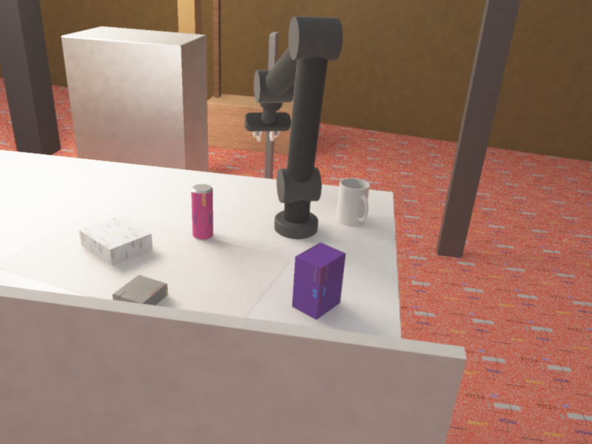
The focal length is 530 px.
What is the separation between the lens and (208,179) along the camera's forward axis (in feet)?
5.54

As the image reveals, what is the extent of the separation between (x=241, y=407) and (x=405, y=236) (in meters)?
2.32

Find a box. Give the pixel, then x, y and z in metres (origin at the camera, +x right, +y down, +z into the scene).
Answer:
[318,280], at (0.043, 0.112, 1.024)

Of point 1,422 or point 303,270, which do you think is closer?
point 1,422

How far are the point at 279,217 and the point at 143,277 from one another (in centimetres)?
41.5

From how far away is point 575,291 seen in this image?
2448 mm

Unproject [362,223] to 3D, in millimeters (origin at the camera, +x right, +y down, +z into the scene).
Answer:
(184, 3, 1459)

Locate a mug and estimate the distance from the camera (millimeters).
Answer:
(353, 202), 1415 millimeters

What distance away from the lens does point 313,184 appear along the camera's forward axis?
132.0 centimetres

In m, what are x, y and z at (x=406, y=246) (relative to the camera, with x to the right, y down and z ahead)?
(0.570, 0.128, 2.739)

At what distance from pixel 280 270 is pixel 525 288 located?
1.65 m

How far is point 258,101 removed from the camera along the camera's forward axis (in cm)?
148.0

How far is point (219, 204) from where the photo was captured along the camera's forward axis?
5.003 feet

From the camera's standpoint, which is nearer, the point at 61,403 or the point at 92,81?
the point at 61,403

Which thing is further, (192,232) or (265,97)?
(265,97)

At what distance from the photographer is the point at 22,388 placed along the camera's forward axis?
0.66m

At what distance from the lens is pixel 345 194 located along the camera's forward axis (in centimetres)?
141.6

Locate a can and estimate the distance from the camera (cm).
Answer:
(202,212), 129.1 cm

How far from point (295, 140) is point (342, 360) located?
767 mm

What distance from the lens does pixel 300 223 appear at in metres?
1.37
